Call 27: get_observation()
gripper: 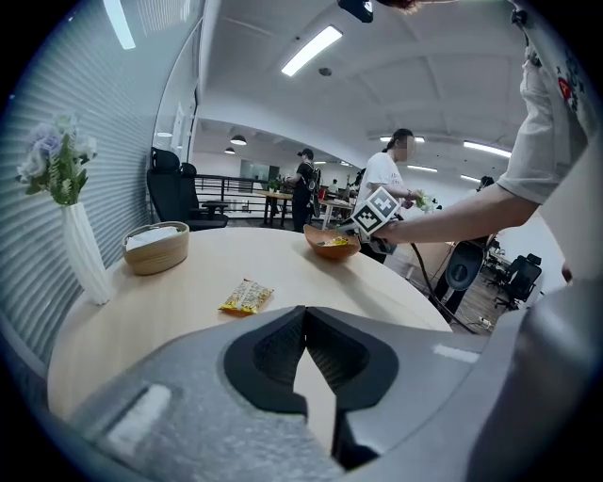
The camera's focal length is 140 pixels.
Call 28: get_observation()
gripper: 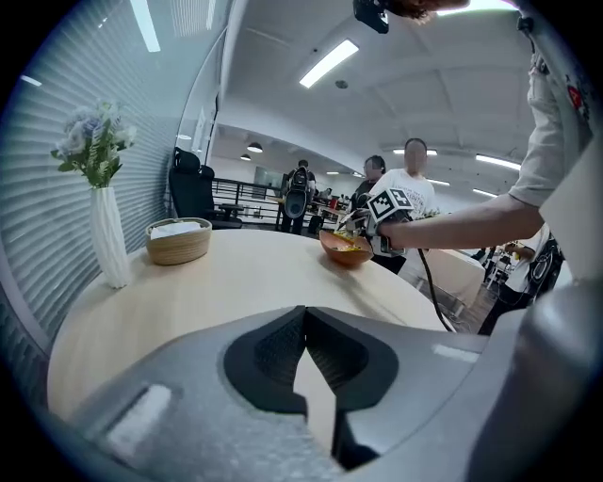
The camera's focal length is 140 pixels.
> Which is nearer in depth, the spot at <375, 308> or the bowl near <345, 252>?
the spot at <375, 308>
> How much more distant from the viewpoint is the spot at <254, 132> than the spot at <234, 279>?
approximately 2.2 m
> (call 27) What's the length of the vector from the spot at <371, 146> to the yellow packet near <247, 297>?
approximately 5.7 m
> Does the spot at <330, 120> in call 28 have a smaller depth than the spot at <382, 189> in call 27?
no
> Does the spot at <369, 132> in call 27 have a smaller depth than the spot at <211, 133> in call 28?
no
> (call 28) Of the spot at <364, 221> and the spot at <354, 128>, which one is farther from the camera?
the spot at <354, 128>
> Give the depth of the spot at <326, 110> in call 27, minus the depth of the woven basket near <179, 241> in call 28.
2.5 m
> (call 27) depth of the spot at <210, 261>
approximately 0.4 m
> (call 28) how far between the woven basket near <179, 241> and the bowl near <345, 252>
approximately 0.5 m
